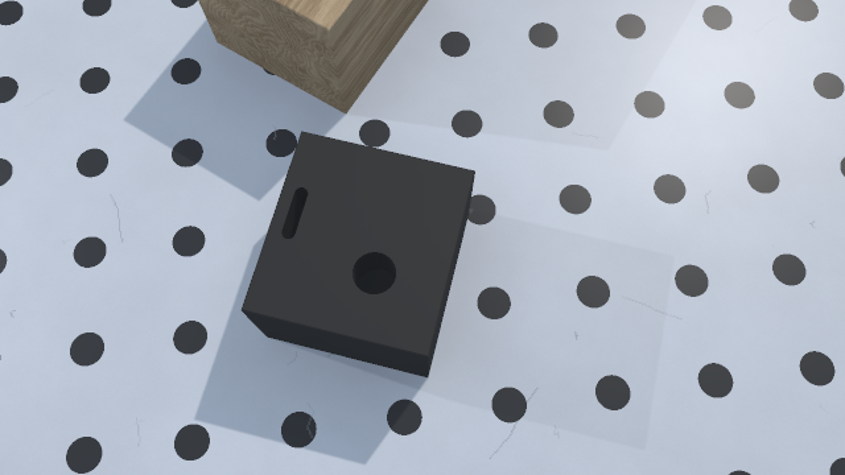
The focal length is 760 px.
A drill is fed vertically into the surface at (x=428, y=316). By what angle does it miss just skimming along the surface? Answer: about 90°
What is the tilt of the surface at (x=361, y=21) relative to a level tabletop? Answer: about 90°
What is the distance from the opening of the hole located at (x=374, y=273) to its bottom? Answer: about 2 cm
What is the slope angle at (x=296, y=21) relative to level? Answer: about 90°
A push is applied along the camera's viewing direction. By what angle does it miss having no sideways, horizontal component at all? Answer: about 19°
